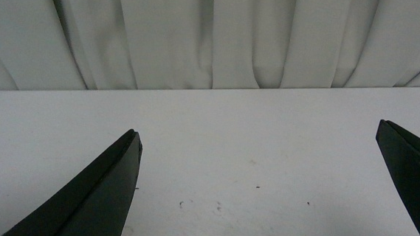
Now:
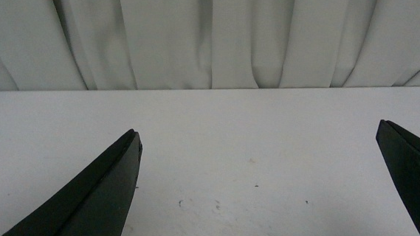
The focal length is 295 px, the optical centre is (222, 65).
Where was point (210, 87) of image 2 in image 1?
[211, 87]
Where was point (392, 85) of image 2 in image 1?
[393, 85]
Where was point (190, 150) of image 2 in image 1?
[191, 150]
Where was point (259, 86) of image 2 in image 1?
[260, 86]
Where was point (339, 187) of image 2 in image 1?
[340, 189]
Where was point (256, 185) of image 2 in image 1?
[257, 186]
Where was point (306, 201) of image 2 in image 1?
[308, 203]
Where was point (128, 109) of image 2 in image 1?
[129, 109]
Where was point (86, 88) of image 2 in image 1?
[86, 87]
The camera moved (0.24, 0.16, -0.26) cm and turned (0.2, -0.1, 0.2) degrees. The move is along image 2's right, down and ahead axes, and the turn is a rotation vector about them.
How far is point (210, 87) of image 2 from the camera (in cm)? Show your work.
Match in image 1: (211, 87)
Lens distortion: small
Without the rotation = (211, 87) rotated by (-0.2, 0.1, -0.2) degrees = (212, 88)
Parallax in x = 212 - 210 = 2 px, too small to triangulate
Estimated depth ≈ 55.5 cm
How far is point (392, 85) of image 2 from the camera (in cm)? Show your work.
Match in image 1: (393, 85)
Lens distortion: small
Without the rotation = (393, 85) rotated by (-0.2, 0.1, -0.2) degrees = (394, 85)
Parallax in x = 394 - 392 = 2 px, too small to triangulate
Estimated depth ≈ 55.3 cm
